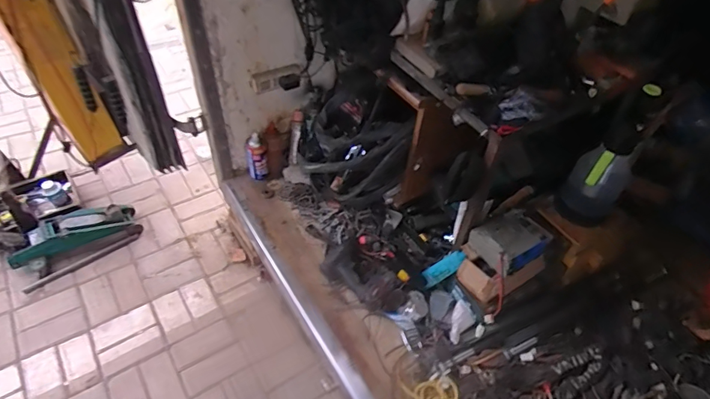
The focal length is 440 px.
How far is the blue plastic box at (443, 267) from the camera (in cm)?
121.7
